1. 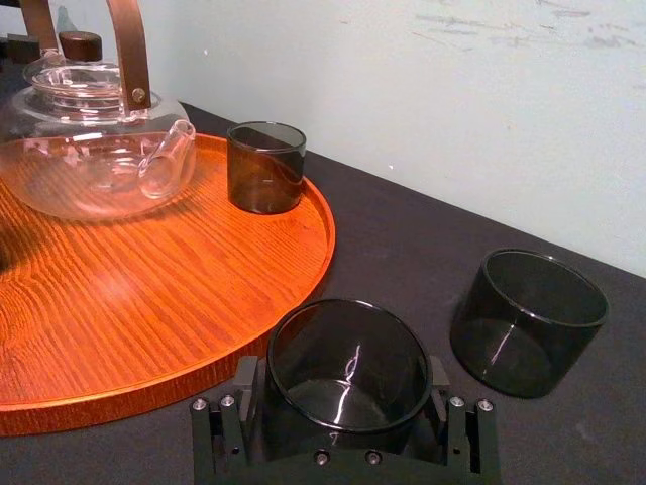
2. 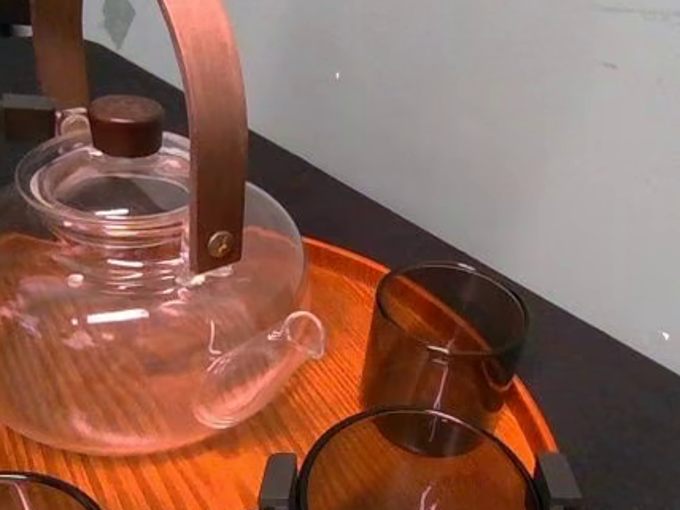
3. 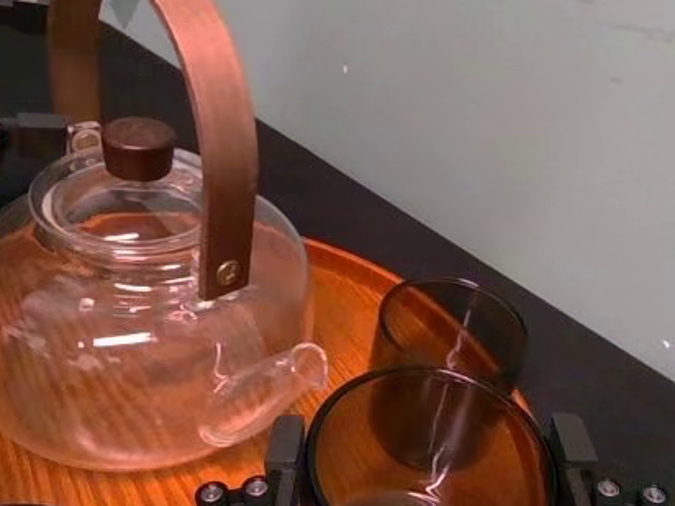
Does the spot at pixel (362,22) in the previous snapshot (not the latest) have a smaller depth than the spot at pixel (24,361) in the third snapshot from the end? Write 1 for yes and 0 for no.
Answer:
0
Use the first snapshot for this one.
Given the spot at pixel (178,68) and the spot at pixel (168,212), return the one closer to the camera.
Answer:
The spot at pixel (168,212).
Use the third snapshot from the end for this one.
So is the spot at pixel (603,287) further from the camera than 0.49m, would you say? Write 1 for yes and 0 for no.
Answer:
0
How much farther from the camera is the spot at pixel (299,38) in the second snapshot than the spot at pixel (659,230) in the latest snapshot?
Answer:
0.17m.
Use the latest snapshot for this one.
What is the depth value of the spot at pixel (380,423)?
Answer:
0.19m.
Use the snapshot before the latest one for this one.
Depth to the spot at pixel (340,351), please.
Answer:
0.32m.
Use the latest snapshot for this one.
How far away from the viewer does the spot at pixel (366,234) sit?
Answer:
0.45m.
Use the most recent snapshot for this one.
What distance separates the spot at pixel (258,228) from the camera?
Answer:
0.28m.
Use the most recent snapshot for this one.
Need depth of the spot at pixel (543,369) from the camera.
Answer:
0.35m.
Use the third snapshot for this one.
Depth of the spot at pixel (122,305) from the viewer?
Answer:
0.24m.
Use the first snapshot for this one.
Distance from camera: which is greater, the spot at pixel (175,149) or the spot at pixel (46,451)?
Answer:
The spot at pixel (175,149).
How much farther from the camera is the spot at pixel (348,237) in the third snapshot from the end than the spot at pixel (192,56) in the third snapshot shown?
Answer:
0.14m.
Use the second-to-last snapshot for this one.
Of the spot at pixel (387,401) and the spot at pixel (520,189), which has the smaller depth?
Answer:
The spot at pixel (387,401).
